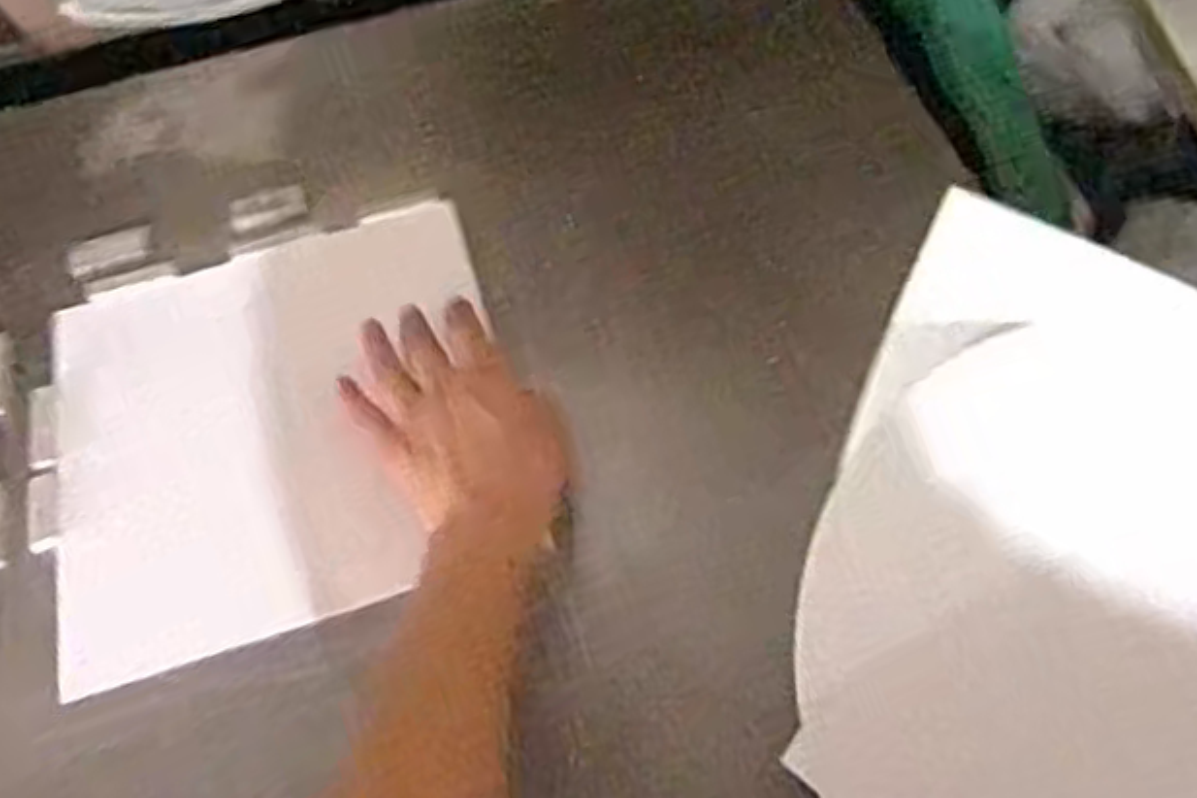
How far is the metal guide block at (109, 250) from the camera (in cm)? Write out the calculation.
Edge pixels: (66, 265), (153, 241)
Real size ≈ 6.1 cm
Size in the image = sqrt((153 - 66)^2 + (265 - 241)^2) = 90 px
Focal length ≈ 1190 px
Distance from the camera = focal length * real size / size in the image = 1190 * 6.1 / 90 = 80.7 cm
